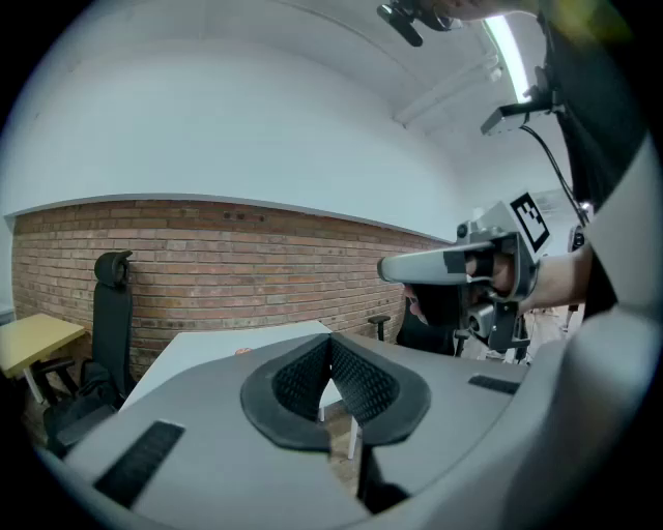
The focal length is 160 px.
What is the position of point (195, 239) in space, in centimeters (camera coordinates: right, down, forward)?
(-68.4, -11.3, 64.8)

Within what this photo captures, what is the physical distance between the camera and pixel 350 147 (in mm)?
1005

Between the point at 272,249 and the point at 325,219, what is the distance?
0.408 m

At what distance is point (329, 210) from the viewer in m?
0.897

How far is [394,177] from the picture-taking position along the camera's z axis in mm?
1245

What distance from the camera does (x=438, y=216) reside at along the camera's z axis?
66.48 inches

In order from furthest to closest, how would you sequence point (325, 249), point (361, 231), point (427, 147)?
point (427, 147)
point (361, 231)
point (325, 249)

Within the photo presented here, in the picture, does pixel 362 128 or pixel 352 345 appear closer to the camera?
pixel 352 345

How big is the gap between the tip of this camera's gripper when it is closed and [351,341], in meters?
0.017

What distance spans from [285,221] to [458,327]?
0.919m

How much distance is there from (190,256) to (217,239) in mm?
164

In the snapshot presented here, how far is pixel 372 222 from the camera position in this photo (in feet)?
3.666

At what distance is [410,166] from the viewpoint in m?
1.422

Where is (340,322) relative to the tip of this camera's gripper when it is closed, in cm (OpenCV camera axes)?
(6.5, 37.7, 95.6)

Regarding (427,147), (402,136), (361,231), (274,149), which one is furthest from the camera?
(427,147)

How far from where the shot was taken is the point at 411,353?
2.94 inches

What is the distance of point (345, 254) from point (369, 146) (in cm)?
93.3

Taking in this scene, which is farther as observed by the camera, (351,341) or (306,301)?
(306,301)

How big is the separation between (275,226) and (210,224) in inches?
13.80

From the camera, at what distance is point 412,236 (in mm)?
1586

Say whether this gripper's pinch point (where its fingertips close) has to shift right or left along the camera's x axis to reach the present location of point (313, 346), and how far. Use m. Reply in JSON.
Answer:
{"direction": "left", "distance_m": 0.018}

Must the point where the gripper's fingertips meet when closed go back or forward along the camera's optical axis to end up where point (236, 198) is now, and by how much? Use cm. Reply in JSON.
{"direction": "forward", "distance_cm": 54.2}

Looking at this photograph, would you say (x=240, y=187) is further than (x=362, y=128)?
No

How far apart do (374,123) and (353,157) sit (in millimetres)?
636

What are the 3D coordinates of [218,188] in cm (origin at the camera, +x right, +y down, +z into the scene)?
(-51.6, -33.8, 59.4)

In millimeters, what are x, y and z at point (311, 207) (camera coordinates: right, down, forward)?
(-104, -302, 837)

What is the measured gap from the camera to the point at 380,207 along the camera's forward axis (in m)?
1.125
